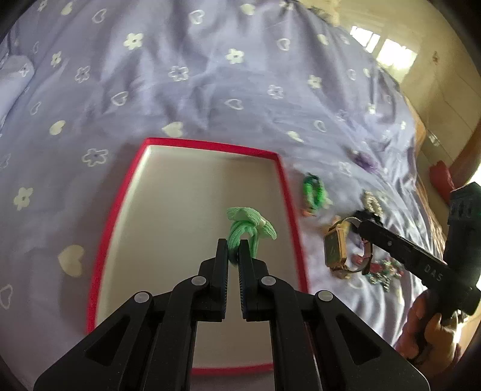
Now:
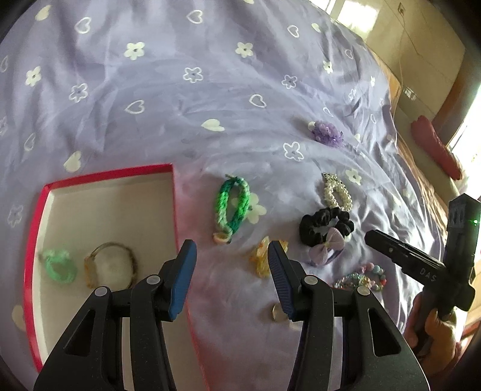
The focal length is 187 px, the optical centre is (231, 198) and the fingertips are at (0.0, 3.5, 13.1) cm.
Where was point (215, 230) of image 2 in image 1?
[303, 207]
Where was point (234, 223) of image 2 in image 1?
[317, 204]
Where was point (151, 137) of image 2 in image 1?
[250, 131]
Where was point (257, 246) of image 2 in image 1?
[329, 225]
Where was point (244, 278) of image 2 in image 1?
[322, 243]
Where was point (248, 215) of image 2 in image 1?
[322, 203]
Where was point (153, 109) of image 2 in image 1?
[249, 110]
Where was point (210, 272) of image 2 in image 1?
[302, 234]
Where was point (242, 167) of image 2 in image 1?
[316, 170]
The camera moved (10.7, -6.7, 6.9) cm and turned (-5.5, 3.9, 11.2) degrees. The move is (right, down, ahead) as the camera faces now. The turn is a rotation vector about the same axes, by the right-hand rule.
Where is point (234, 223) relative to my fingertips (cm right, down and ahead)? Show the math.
Same point in image 1: (317, 204)
Lens distortion: too large to triangulate
Estimated depth ~ 20.5 cm
Right of the camera = (x - centre x) * depth / focal length = (234 - 231) * 20.5 / 187 = 0.3 cm
Down from the camera = (y - centre y) * depth / focal length = (223 - 198) * 20.5 / 187 = 2.7 cm
Offset = (right, down, depth) - fingertips = (0.3, 2.7, 20.5) - (0.0, 3.5, 13.1) = (0.3, -0.8, 7.4) cm
Between the fingers? no
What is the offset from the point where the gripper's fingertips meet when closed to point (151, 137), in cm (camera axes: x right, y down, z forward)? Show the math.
Same point in image 1: (250, 131)
Lens distortion: too large to triangulate
Estimated depth ~ 24.9 cm
Right of the camera ~ -12.1 cm
Down from the camera ~ -9.1 cm
Offset = (right, down, depth) - fingertips = (-12.1, -9.1, 24.9) - (0.0, 3.5, 13.1) = (-12.1, -12.6, 11.8) cm
Between the fingers? no
